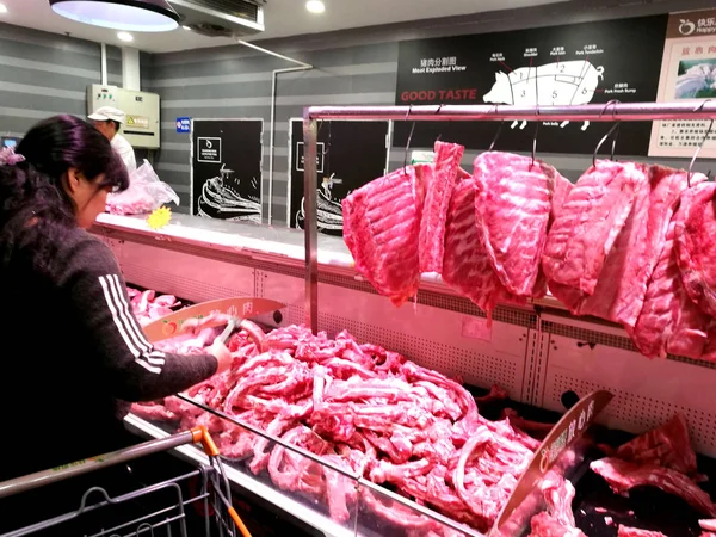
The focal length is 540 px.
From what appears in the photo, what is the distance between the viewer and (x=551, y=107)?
1667 mm

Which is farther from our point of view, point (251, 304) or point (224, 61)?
point (224, 61)

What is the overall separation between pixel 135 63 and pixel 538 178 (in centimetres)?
860

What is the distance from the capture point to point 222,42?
7738mm

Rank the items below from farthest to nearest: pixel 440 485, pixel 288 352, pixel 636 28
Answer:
1. pixel 636 28
2. pixel 288 352
3. pixel 440 485

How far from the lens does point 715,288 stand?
1462mm

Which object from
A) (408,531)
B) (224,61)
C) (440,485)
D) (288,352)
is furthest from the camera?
(224,61)

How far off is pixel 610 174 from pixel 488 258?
450 millimetres

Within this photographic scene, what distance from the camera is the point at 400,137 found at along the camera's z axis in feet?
20.7

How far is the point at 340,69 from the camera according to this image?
6738 millimetres

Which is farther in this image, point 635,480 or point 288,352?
point 288,352

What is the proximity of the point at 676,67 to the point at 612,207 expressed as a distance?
3778 mm

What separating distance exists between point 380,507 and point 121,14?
8.72 feet

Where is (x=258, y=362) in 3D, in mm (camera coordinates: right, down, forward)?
(-427, 402, 2312)

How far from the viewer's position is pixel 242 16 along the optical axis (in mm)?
5414

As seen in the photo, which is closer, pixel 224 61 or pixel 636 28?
pixel 636 28

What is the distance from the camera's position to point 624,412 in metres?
1.94

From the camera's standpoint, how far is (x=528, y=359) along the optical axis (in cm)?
212

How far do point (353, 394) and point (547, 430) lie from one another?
0.71 metres

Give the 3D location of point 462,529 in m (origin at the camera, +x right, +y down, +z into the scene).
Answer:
(0.24, 0.61, 1.25)

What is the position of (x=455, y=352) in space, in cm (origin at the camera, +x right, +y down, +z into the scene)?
(42, 36, 230)

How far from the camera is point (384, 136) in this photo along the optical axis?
646 centimetres

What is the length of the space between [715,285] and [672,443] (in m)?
0.60
